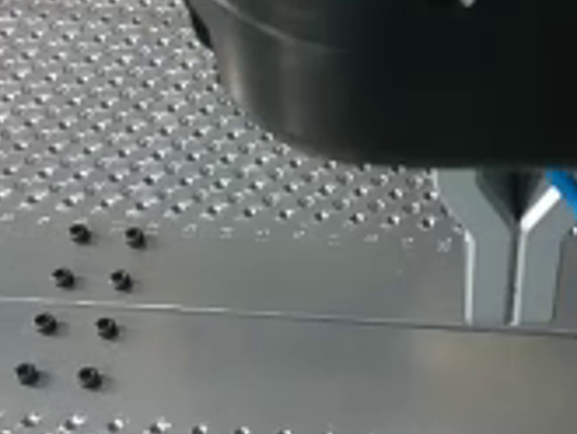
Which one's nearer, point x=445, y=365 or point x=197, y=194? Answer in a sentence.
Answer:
Point x=445, y=365 is closest.
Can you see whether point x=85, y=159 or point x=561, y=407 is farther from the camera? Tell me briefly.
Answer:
Probably point x=85, y=159.
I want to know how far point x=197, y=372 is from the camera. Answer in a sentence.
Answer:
It's 53 centimetres away.
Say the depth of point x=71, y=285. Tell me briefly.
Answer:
Around 57 centimetres.
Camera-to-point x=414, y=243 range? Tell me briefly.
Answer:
Close to 57 centimetres.
